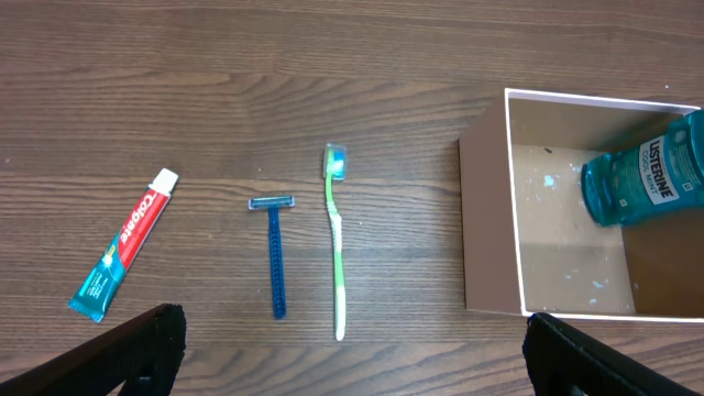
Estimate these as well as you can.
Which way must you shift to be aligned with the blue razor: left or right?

Relative to the gripper, the blue razor is on the left.

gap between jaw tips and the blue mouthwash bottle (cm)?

The gap from the gripper tips to the blue mouthwash bottle is around 35.6 centimetres.

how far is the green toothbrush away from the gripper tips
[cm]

Right now, the green toothbrush is 28.5 centimetres from the gripper tips.

